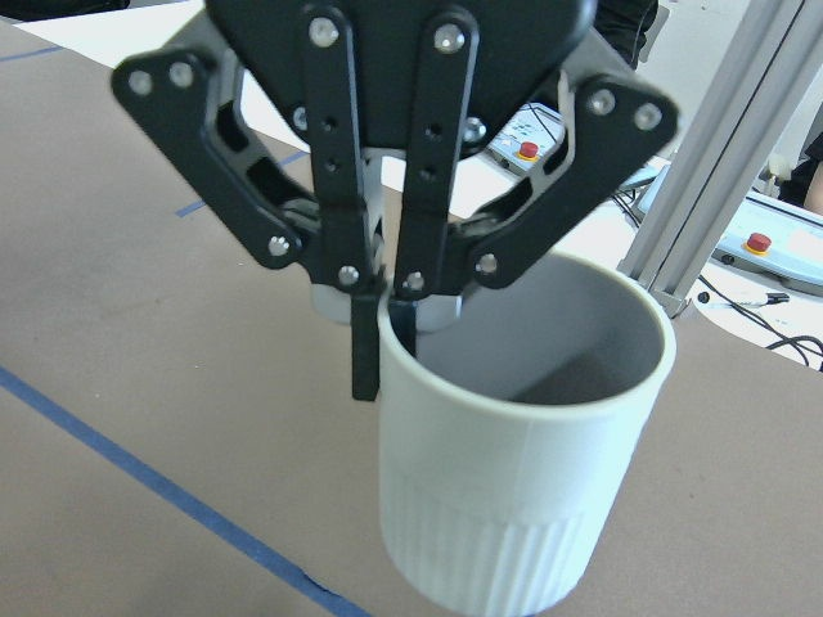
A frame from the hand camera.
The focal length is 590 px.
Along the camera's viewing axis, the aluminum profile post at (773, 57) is 41 centimeters out.
